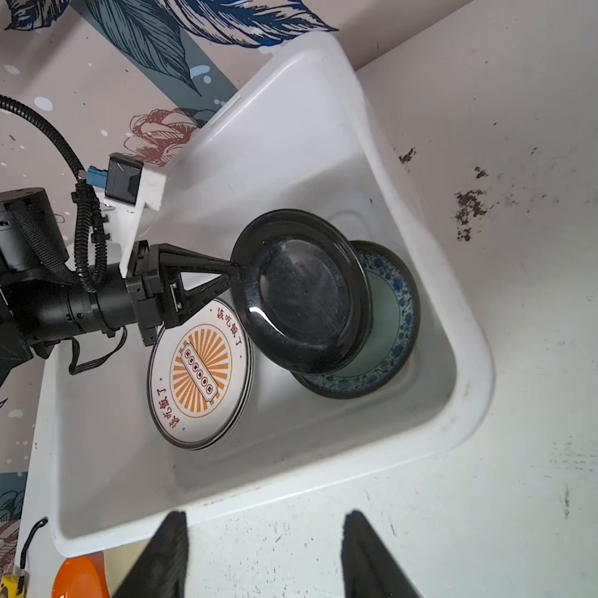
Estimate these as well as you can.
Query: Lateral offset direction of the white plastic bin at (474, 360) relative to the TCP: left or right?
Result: right
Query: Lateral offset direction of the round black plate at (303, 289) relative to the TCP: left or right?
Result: right
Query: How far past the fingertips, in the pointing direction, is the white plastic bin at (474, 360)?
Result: 87 mm
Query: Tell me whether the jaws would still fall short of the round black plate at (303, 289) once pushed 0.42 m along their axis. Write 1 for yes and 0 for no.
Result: 0
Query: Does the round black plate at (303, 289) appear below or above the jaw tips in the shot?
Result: above
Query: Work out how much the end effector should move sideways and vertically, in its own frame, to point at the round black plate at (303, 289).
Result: right by 40 mm; down by 42 mm
